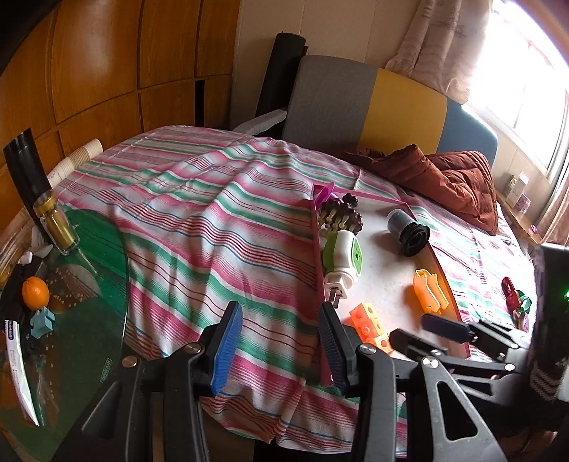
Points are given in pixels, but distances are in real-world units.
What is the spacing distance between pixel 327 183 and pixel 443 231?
280 millimetres

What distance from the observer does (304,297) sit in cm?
23.3

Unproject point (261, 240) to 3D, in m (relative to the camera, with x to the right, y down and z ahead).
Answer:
(-0.025, -0.011, 0.295)

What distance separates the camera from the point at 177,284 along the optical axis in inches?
8.94

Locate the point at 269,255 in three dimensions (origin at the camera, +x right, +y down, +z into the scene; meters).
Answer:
(-0.013, 0.009, 0.276)

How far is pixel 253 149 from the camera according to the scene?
0.496 metres

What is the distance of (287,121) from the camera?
0.965m

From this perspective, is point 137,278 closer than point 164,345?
No

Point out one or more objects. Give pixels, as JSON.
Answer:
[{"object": "bottle", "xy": [53, 224]}, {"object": "glass side table", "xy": [89, 320]}]

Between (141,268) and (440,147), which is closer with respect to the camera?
(141,268)

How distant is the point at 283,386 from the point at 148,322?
151 mm

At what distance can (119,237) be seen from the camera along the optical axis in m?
0.267

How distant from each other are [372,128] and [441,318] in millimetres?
968

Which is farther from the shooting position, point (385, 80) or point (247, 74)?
point (247, 74)

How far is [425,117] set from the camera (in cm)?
71.4

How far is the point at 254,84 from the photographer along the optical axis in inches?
43.81

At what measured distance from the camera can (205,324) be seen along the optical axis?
0.198 meters

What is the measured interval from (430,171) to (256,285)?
1.549 feet
